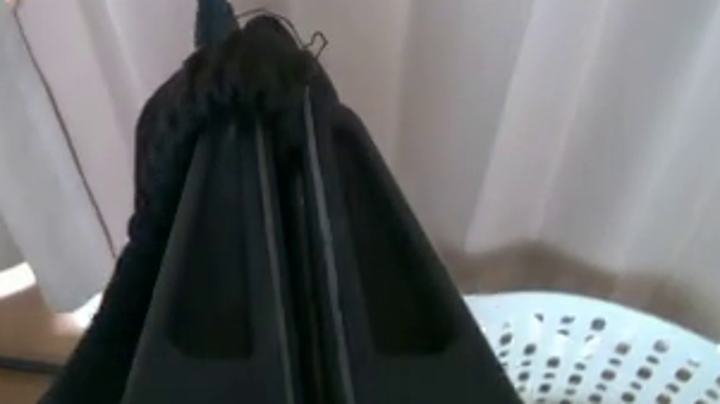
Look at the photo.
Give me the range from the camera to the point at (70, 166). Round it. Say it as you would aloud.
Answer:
One hundred six centimetres
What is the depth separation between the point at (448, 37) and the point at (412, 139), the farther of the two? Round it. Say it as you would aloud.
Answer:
Sixteen centimetres
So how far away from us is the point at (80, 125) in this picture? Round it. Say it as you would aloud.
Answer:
One hundred two centimetres
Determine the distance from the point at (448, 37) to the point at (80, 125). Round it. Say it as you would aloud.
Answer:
Fifty-one centimetres
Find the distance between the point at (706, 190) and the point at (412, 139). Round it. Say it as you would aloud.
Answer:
Thirty-four centimetres
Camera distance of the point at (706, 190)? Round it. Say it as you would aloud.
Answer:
One hundred centimetres
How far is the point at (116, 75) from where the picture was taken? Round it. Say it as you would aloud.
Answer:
Ninety-two centimetres
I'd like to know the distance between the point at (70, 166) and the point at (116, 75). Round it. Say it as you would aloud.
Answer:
Twenty-one centimetres
